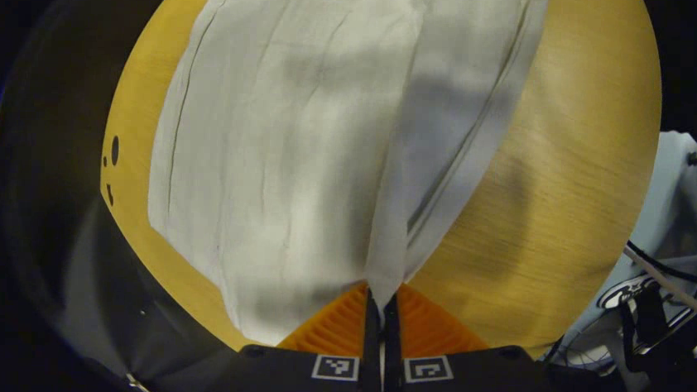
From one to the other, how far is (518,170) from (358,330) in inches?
4.41

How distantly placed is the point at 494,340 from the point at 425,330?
0.294ft

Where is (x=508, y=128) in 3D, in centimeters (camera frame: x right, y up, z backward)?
(8.0, 3.7, -11.1)

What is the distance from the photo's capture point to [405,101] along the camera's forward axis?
0.404ft

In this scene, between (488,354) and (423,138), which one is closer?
(488,354)

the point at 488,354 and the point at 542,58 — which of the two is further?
the point at 542,58

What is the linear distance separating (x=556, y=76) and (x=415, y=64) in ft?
0.262

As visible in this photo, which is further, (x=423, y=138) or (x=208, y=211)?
(x=208, y=211)

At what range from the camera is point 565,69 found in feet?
0.296

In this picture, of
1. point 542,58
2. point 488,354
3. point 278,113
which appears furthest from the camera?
point 278,113

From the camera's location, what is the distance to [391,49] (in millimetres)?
125

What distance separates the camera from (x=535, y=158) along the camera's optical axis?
0.108 m

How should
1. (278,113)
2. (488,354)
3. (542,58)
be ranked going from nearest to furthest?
(488,354)
(542,58)
(278,113)

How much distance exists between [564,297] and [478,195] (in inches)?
3.75

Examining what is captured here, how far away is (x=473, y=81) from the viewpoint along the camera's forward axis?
11.0cm

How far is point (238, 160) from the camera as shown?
0.558ft

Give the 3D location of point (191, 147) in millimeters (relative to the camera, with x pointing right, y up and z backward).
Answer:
(-132, 41, -189)

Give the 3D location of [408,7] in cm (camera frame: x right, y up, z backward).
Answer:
(3.1, 12.6, -11.6)

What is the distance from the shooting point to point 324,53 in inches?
5.48

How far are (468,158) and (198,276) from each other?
0.805 ft

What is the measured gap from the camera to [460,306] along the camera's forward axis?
0.133 m

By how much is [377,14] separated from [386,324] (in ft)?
0.611

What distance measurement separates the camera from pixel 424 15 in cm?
11.3
